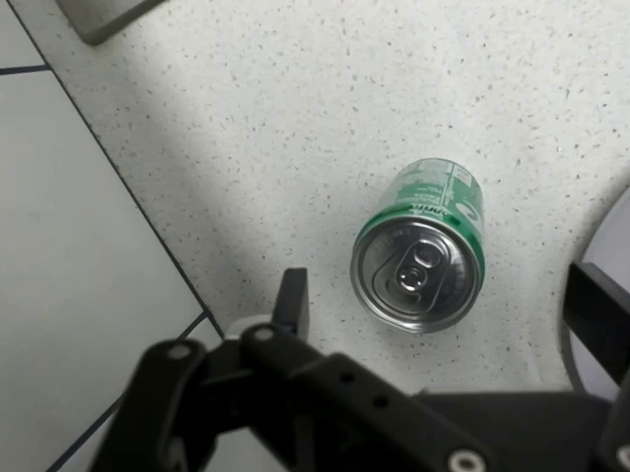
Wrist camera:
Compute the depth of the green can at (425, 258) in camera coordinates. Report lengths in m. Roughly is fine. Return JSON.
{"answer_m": 0.19}
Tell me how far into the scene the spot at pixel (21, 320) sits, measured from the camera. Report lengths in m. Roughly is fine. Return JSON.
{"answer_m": 0.26}
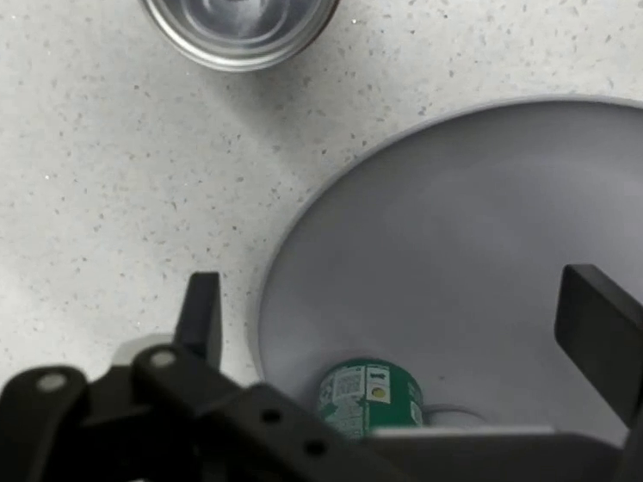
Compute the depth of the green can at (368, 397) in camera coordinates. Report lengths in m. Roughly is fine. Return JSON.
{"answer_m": 0.32}
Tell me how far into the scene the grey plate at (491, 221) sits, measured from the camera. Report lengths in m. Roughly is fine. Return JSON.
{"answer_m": 0.30}
